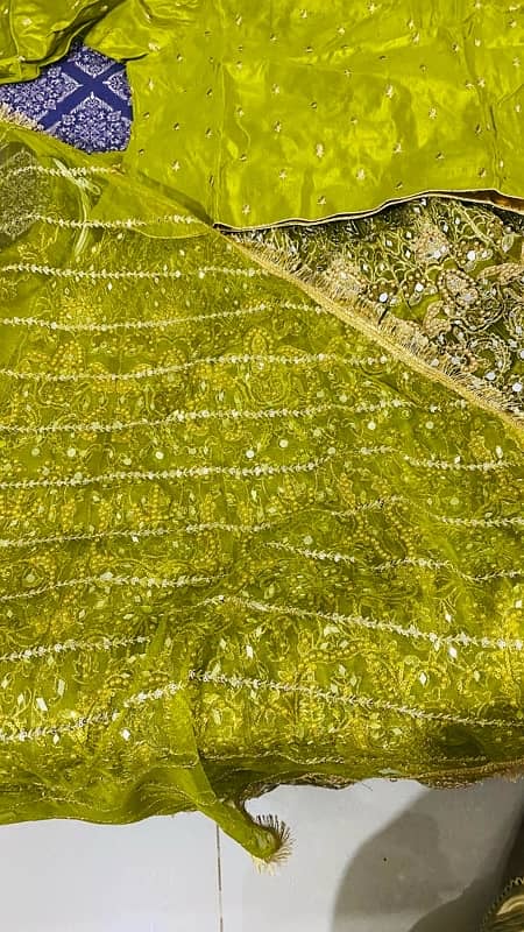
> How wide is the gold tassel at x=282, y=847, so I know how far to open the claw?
0.04 m.
